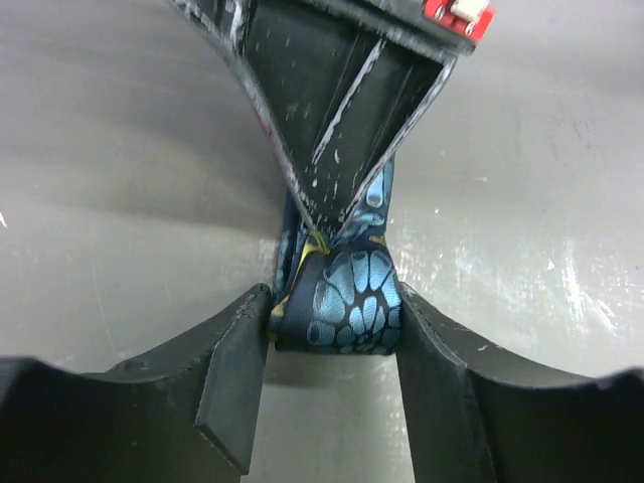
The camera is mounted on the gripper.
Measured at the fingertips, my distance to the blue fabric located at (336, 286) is 2.1 cm.
